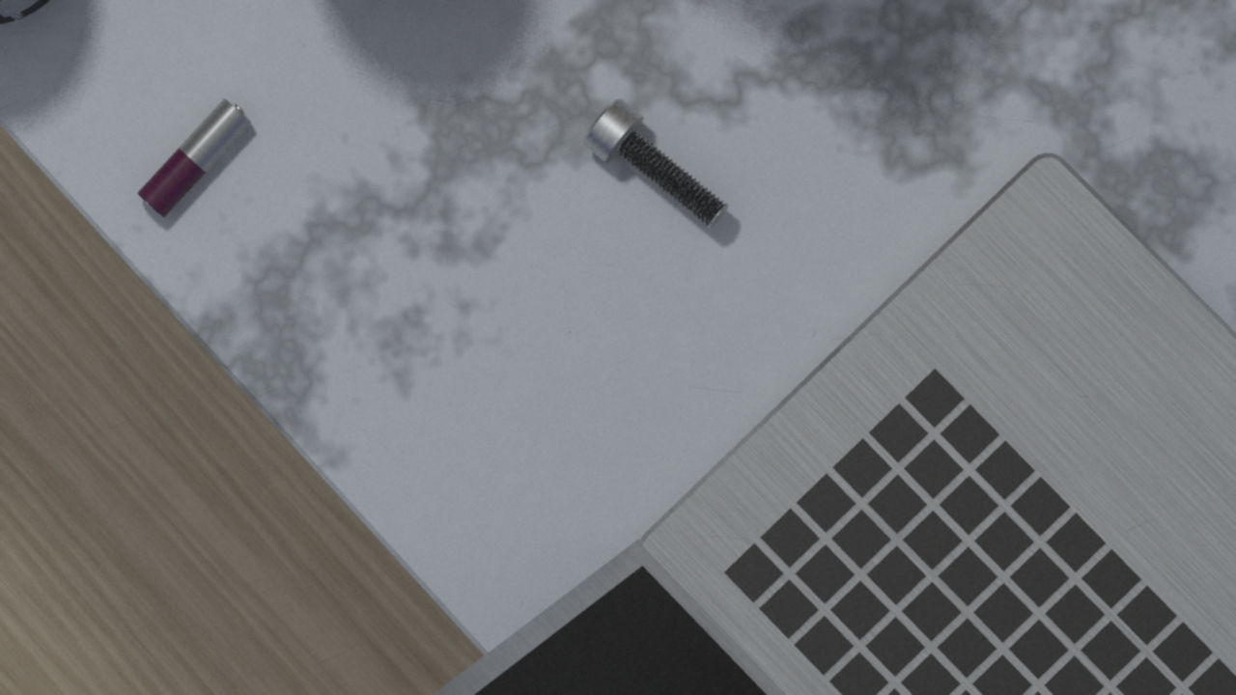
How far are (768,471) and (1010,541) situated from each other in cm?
9.5

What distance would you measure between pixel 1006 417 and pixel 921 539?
0.06 meters

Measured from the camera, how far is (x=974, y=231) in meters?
1.85

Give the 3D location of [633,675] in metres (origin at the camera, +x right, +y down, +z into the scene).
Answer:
(0.006, 0.120, 1.790)

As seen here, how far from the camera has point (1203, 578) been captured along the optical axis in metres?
1.83

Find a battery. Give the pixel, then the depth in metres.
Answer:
[194, 157], 1.870 metres

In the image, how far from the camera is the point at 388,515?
1.87 meters

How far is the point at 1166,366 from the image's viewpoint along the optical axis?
72.36 inches

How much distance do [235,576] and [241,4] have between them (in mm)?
754

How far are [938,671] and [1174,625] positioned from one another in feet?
0.30

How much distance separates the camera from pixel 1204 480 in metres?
1.83

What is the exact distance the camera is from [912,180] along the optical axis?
6.113ft

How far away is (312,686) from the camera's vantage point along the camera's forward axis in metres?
2.59

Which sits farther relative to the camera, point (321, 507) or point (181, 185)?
point (321, 507)

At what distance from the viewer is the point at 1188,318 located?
1.84 metres

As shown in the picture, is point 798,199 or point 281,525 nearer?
point 798,199

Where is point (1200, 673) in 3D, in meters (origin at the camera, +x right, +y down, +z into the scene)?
(0.218, 0.122, 1.827)

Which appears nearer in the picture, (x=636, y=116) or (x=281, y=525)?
(x=636, y=116)
